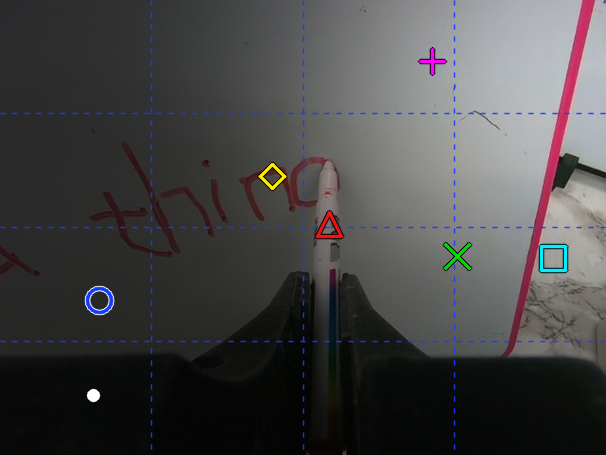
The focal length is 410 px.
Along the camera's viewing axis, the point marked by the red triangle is 16cm out.
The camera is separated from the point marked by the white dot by 3cm.
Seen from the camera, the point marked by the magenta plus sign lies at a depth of 17cm.
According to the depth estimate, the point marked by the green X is 24cm from the camera.
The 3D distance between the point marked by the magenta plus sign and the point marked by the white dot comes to 17cm.
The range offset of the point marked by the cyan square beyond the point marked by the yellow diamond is 17cm.
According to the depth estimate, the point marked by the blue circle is 22cm from the camera.
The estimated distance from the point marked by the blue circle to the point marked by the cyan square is 36cm.
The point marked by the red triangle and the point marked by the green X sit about 11cm from each other.
